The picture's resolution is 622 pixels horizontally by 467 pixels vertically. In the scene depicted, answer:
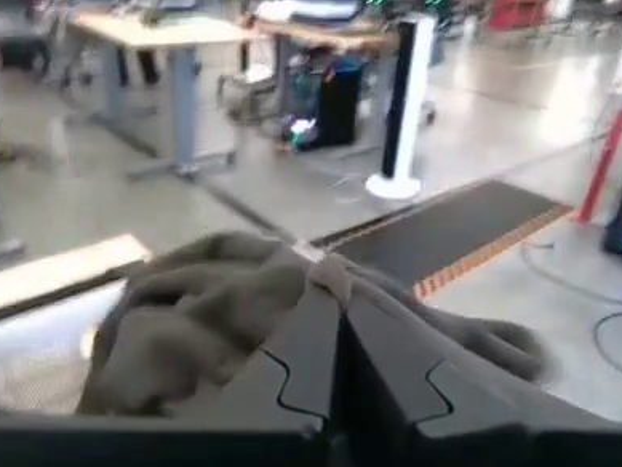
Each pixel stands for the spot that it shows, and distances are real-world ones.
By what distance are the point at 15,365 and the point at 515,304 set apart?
6.865 ft

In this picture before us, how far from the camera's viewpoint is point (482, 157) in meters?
3.627

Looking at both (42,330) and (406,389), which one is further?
(42,330)

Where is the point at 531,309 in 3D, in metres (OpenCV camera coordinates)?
(0.886, 0.307, 2.143)

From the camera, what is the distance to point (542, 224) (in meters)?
2.812

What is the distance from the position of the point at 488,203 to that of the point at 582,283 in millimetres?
782

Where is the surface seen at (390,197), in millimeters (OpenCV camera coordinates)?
(443, -202, 2957)

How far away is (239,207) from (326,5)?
4.567 ft

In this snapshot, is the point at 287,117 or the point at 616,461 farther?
the point at 287,117

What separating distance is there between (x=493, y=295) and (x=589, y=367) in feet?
1.516

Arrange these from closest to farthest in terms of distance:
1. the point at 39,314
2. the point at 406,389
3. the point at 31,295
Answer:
the point at 406,389 → the point at 39,314 → the point at 31,295

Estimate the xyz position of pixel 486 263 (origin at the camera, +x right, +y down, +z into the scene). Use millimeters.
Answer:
(801, 136, 2429)

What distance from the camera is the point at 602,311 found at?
216.7cm

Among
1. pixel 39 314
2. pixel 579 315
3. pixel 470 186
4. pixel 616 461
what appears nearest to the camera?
pixel 616 461

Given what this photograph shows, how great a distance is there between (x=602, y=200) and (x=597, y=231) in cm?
29.8

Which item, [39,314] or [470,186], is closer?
[39,314]

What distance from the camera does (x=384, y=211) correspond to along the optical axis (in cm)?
279.3

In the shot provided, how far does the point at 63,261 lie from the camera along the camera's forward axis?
79.4 centimetres

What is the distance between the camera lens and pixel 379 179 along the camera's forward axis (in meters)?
3.155

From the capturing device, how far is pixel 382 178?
3.173m

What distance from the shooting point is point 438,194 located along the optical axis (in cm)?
305.4

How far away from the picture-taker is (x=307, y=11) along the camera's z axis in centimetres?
319.1

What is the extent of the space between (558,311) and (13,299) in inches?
79.98
